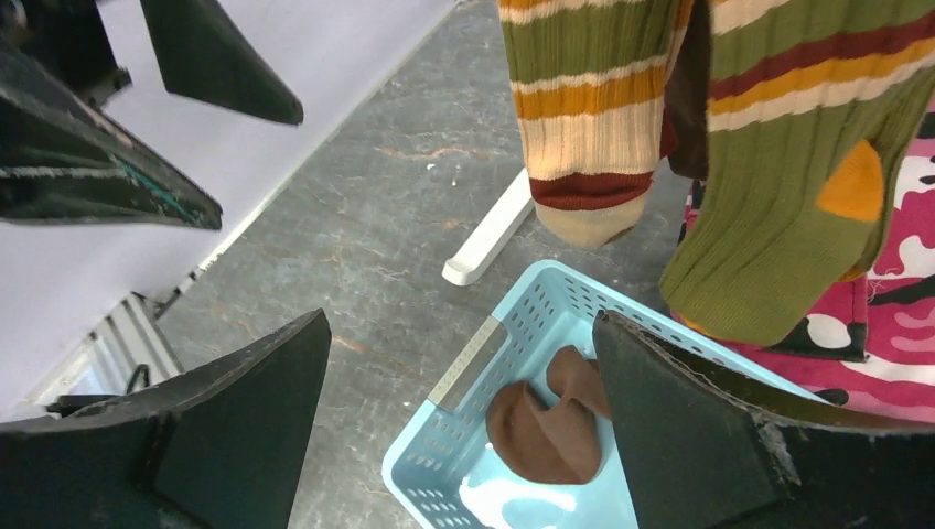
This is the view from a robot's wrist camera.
To bring the striped sock located at column 582, row 99 into the middle of the view after focusing on the olive sock located at column 772, row 220, should I tell the operator to pan right or left?
Answer:
left
Which side of the olive sock located at column 772, row 220 would I tap, left or right as seen in the image, to move it farther from the striped sock located at column 582, row 99?
Answer:
left
